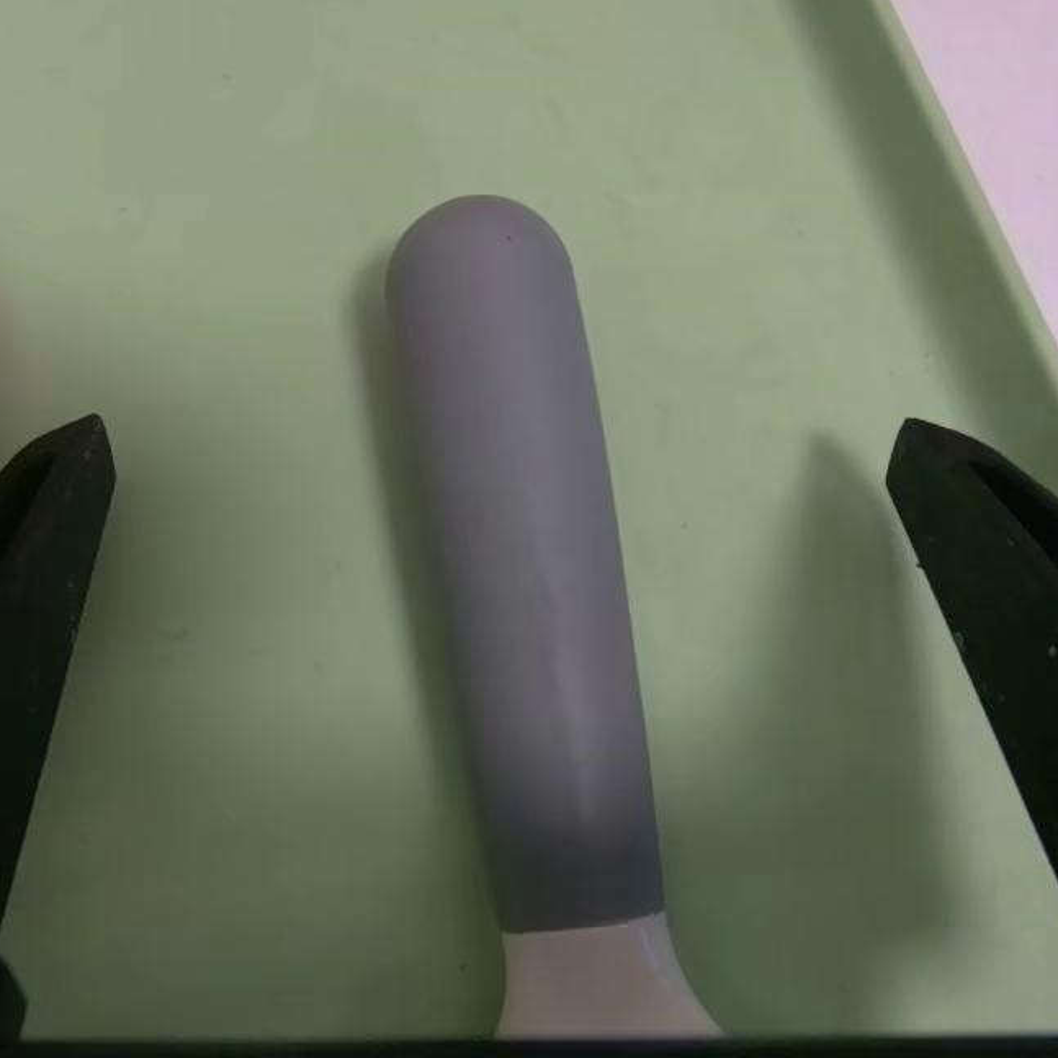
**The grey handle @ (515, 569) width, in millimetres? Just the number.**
22

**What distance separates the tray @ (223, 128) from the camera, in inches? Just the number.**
6.2

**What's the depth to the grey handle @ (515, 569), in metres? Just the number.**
0.116

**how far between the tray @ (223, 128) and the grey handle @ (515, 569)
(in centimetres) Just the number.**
8.5

